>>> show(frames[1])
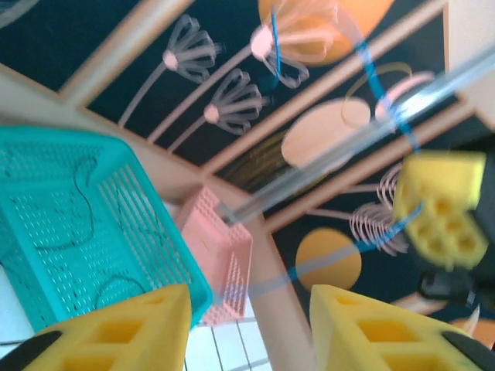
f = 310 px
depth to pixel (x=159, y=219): 55.9 centimetres
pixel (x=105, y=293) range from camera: 48.9 centimetres
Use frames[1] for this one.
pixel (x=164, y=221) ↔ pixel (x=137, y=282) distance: 11.9 centimetres
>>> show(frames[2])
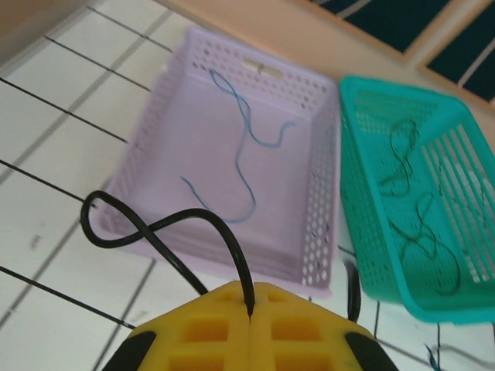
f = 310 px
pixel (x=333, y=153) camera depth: 42.5 centimetres
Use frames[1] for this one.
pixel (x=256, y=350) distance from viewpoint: 73.9 centimetres
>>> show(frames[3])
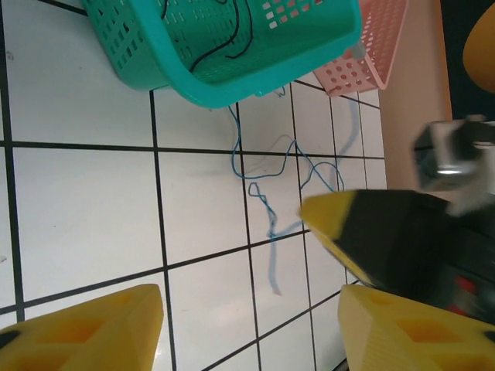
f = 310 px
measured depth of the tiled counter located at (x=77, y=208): 21.2 centimetres
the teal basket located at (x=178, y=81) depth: 15.3 centimetres
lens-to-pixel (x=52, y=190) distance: 20.2 centimetres
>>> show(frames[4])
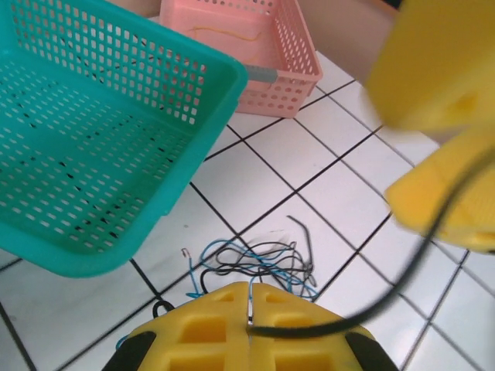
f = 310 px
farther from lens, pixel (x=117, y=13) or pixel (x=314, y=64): pixel (x=314, y=64)
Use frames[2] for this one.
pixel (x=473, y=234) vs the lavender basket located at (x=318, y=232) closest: the lavender basket located at (x=318, y=232)
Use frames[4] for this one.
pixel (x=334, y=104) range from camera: 50.7 centimetres
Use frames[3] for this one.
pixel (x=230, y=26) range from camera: 32.4 centimetres
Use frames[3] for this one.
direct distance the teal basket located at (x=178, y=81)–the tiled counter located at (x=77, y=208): 12.3 centimetres
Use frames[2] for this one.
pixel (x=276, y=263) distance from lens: 40.1 centimetres
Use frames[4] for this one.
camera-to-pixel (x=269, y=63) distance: 52.0 centimetres
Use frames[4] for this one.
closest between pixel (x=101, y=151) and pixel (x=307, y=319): pixel (x=307, y=319)
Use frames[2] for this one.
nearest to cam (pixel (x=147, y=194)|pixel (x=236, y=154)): pixel (x=147, y=194)
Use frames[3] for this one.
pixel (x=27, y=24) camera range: 19.8 centimetres
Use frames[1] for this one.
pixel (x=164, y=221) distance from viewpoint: 55.7 centimetres
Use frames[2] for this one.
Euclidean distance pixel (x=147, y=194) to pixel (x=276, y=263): 18.8 centimetres
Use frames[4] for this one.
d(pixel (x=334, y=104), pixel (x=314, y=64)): 11.6 centimetres
